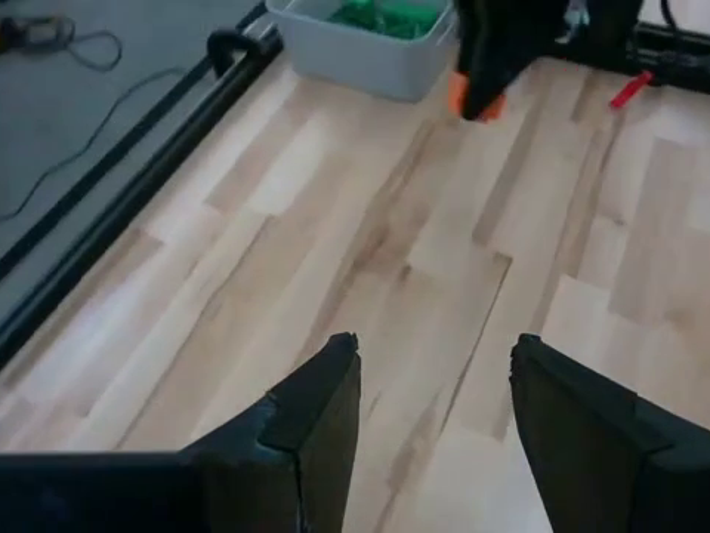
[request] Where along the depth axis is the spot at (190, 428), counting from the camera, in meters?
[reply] Its depth is about 0.383 meters.
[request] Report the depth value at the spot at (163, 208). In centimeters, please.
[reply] Its depth is about 50.4 centimeters.
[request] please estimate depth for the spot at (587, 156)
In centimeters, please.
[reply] Roughly 46.8 centimeters from the viewpoint.
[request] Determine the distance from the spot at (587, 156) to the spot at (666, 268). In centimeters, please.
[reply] It comes to 14.0 centimeters.
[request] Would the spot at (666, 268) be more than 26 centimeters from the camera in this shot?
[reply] yes
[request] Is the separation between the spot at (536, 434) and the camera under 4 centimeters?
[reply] no
